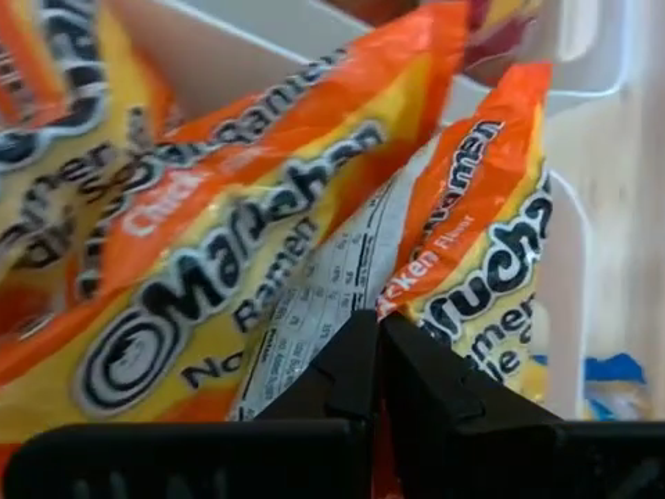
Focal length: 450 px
In this image, the depth of the surface at x=409, y=54 is roughly 12.1 centimeters.
In this image, the depth of the surface at x=240, y=258 is roughly 10.8 centimeters.
In this image, the depth of the surface at x=506, y=345 is roughly 11.1 centimeters.
In this image, the depth of the surface at x=529, y=237 is roughly 11.4 centimeters.
